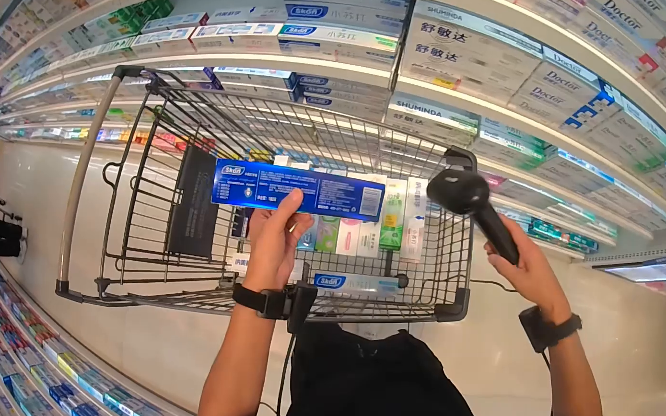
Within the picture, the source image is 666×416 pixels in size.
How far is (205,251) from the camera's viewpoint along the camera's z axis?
704mm

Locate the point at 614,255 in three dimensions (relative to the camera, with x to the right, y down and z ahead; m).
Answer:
(1.312, 0.174, 0.894)

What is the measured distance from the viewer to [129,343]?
1.217 meters

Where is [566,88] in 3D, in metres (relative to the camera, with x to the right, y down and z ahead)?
(0.409, -0.233, 0.375)

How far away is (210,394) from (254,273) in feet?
0.533

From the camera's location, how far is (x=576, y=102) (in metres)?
0.391

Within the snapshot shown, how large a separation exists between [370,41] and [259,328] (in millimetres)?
512

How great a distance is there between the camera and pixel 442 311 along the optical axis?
0.512m

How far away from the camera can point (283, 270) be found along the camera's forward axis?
0.368 m

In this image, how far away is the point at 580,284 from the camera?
4.188 ft

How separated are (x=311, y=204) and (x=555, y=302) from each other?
1.129 feet

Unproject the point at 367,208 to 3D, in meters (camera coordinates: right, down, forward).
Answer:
(0.047, 0.000, 0.407)

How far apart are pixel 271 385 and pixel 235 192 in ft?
2.147

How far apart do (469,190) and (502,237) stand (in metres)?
0.078

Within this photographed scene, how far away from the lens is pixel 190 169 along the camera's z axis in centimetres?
66.1

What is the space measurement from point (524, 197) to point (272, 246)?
91.2 cm

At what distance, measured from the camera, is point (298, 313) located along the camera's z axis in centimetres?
37.7

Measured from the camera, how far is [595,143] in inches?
18.16
